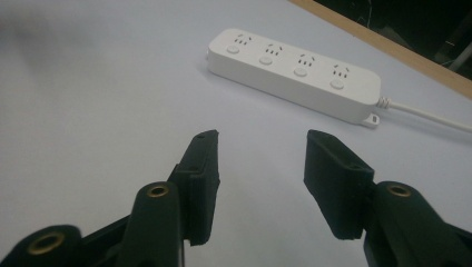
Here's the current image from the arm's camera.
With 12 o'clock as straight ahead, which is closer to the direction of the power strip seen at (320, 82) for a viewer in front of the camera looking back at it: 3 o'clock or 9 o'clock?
9 o'clock
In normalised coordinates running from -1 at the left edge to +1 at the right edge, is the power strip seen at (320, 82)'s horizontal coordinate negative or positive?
positive
